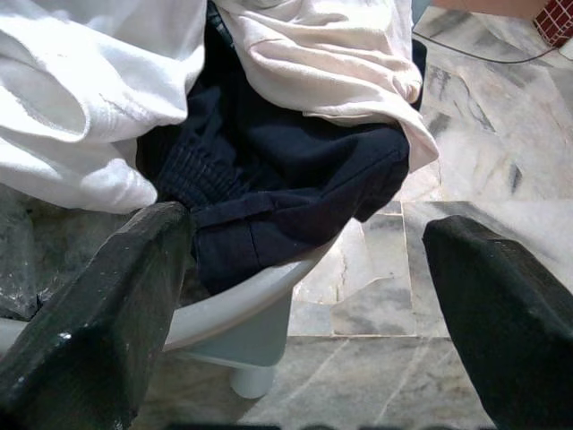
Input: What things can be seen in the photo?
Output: White, cream and dark navy clothes, a pale rim beneath them, two dark gripper fingers, a marble-look tiled floor, a thin dark cable and part of a red patterned object are in view.
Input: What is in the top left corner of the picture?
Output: It is a piece of white cloth that looks like a garment.
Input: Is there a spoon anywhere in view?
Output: No, there is no spoon in view.
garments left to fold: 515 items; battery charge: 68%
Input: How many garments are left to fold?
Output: There are 515 items left to fold.
Input: For this image, determine the depth of the cream shirt @ (332, 63). No need to be exact.
Output: 0.21 m
